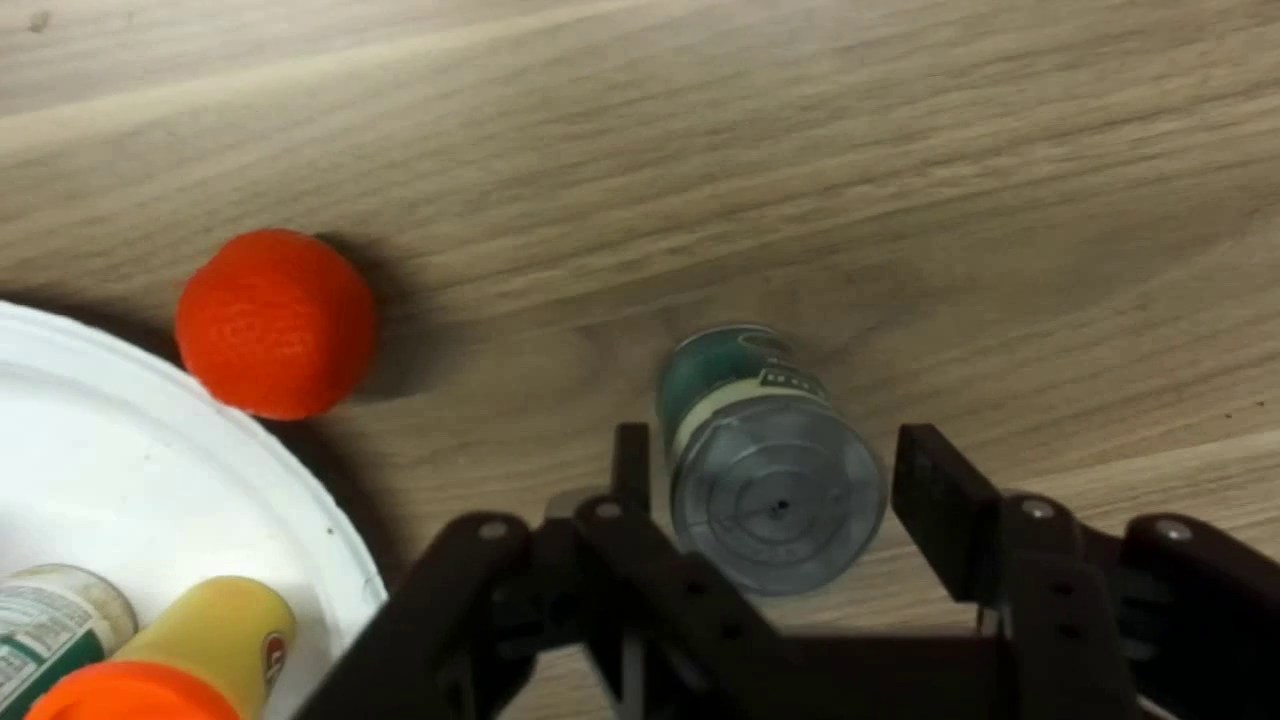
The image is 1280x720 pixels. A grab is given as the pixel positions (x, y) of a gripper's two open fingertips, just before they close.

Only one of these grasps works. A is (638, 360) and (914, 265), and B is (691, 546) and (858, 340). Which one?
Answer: B

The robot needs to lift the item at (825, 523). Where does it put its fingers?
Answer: [[629, 492], [882, 385]]

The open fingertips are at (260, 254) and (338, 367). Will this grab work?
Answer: No

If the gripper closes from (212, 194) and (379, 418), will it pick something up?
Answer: Yes

